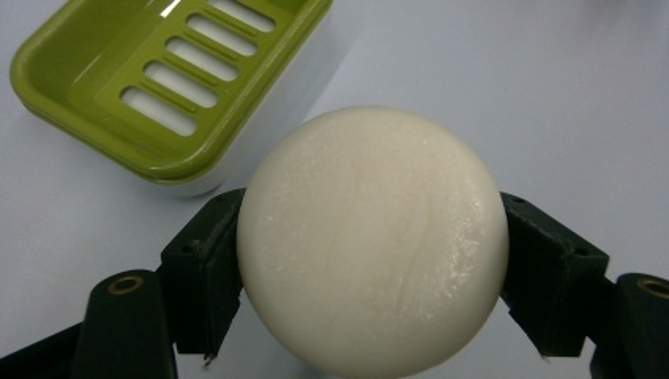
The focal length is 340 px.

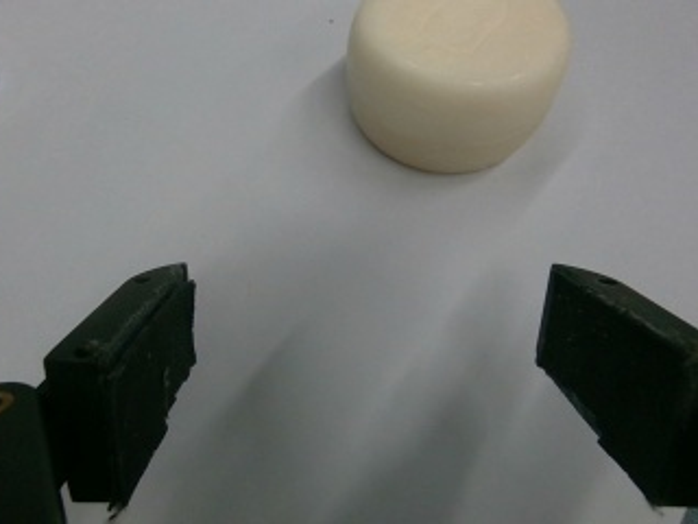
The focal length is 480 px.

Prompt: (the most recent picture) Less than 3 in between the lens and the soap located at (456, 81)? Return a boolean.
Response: false

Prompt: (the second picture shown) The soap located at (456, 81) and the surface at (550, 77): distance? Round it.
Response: That's roughly 1 in.

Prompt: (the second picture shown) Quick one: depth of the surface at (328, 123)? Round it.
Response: Around 7 in.

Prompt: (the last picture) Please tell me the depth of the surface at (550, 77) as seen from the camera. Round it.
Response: The surface at (550, 77) sits about 5 in away.

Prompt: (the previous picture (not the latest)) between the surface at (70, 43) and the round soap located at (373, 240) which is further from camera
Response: The surface at (70, 43) lies farther out.

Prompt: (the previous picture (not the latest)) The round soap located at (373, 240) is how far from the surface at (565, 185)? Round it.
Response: Looks like 6 in.

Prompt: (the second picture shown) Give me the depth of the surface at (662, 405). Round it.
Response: Looks like 3 in.

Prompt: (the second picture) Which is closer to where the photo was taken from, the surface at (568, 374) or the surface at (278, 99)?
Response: I'd say the surface at (568, 374).

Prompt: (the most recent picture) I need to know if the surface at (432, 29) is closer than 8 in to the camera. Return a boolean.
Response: true

